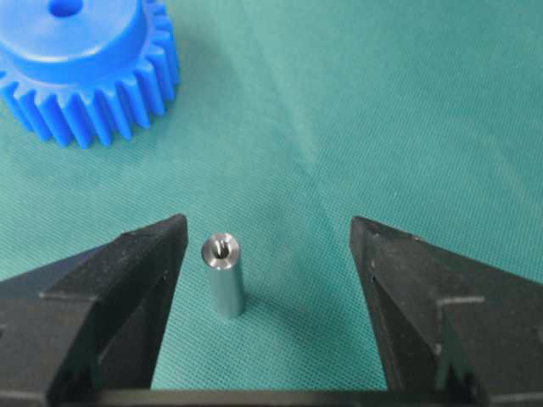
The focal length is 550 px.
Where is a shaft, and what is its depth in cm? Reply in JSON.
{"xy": [223, 275], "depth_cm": 16.9}
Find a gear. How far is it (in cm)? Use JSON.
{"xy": [84, 63], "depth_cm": 21.3}
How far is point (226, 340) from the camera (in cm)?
20.1
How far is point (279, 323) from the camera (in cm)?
20.4
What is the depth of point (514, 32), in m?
0.279
